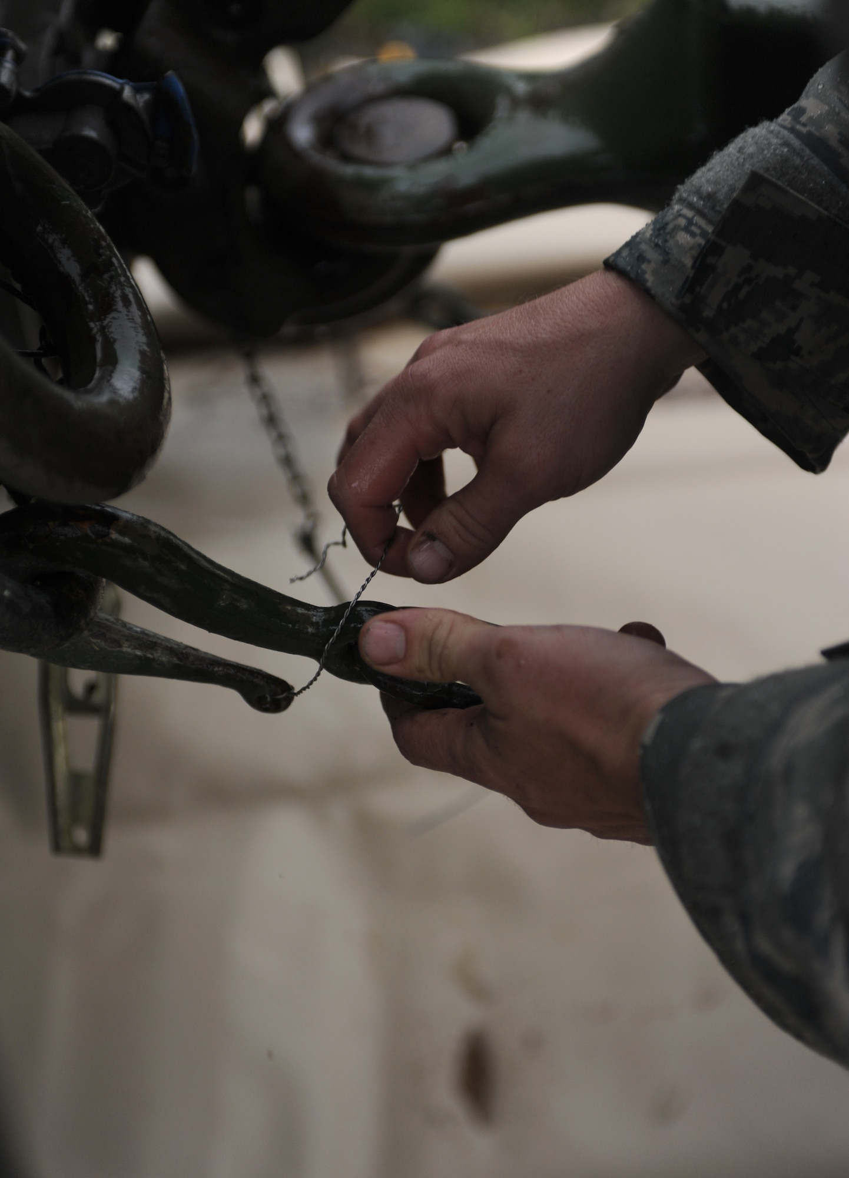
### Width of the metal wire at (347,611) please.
2 millimeters.

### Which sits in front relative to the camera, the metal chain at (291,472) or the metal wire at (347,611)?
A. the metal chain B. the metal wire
B

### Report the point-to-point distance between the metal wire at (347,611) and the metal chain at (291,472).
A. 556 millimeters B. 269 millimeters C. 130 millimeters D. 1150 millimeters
B

